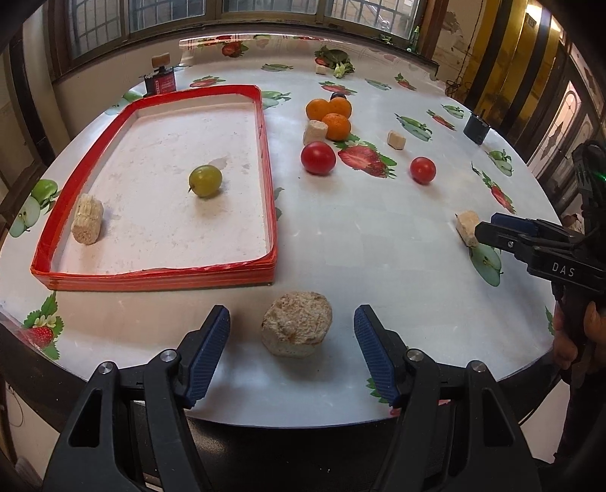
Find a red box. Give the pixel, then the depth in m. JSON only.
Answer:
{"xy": [266, 183], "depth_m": 0.167}

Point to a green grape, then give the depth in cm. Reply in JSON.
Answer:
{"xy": [205, 181], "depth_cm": 16.6}

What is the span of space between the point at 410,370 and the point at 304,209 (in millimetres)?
145

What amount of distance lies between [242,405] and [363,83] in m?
0.629

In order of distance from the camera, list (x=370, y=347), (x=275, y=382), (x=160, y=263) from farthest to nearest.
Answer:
(x=160, y=263), (x=275, y=382), (x=370, y=347)

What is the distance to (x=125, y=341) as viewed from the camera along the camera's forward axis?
0.112 m

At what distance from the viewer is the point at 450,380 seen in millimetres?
62

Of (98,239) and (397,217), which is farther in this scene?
(397,217)

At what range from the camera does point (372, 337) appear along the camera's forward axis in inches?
3.51

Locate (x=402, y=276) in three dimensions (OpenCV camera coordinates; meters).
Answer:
(0.085, 0.021, 0.163)

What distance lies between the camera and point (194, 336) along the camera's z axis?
8.7 cm

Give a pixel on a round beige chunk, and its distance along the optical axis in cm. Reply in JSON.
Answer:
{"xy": [296, 328], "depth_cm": 10.9}

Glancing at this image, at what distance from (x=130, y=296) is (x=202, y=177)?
0.336 ft

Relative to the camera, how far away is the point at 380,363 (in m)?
0.077

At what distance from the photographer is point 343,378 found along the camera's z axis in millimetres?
119

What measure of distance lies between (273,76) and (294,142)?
11.78 inches

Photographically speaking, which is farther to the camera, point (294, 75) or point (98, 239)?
point (294, 75)

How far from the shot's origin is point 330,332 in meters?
0.135

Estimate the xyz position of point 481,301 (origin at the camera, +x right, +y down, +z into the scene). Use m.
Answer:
(0.173, 0.048, 0.156)

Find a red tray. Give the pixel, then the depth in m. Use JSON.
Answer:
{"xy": [264, 151], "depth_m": 0.186}

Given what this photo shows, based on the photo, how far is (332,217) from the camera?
18.6 cm
